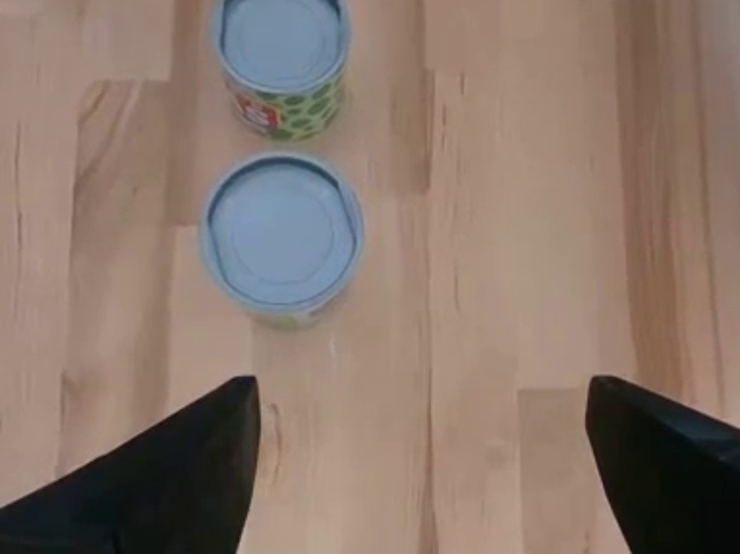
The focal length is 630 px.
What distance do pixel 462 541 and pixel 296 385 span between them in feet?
0.388

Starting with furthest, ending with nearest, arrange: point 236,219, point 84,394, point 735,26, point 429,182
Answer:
1. point 735,26
2. point 429,182
3. point 84,394
4. point 236,219

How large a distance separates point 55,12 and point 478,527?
0.354 m

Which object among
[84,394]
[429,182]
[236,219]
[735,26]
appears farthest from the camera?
[735,26]

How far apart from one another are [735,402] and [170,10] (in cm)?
38.0

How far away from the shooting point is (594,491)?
1.084ft

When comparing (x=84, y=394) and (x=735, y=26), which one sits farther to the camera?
(x=735, y=26)

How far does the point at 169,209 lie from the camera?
1.074ft

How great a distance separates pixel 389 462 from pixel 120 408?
13.8 cm

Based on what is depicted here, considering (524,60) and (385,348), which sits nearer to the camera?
(385,348)

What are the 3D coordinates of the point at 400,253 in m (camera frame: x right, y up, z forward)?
(0.017, 0.012, 0.337)

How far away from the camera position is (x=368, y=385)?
0.325 m

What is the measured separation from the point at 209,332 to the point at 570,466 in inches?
8.00

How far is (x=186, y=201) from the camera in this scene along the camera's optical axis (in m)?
0.329

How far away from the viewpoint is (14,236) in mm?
317

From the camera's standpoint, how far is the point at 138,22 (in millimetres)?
341

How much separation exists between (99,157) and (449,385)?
0.219 m

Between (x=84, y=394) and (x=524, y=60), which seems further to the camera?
(x=524, y=60)

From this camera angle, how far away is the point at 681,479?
79mm

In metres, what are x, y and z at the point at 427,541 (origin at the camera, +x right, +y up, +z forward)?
(0.030, -0.136, 0.318)

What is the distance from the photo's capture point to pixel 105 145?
1.078ft

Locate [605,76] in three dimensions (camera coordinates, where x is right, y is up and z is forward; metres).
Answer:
(0.137, 0.117, 0.365)

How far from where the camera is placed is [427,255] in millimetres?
338
